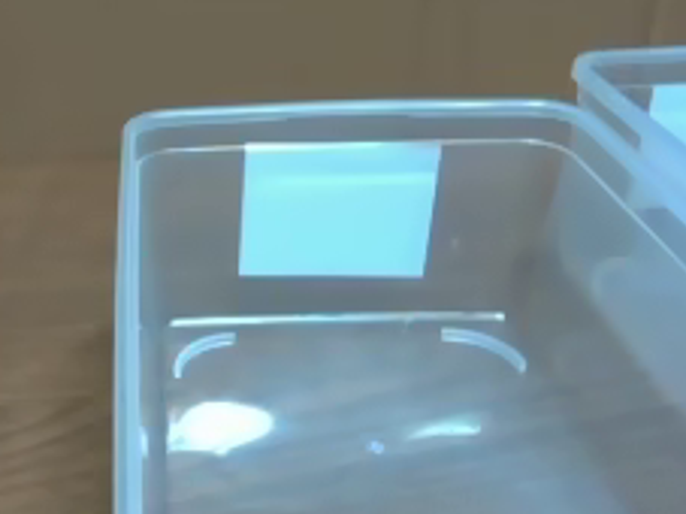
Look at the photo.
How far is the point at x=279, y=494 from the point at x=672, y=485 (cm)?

13.9 centimeters

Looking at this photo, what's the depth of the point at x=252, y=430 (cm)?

38.3 centimeters

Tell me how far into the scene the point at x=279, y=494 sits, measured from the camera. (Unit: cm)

35.4 centimeters

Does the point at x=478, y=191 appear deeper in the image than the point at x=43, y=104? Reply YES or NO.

NO

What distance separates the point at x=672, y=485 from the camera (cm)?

38.3 centimeters

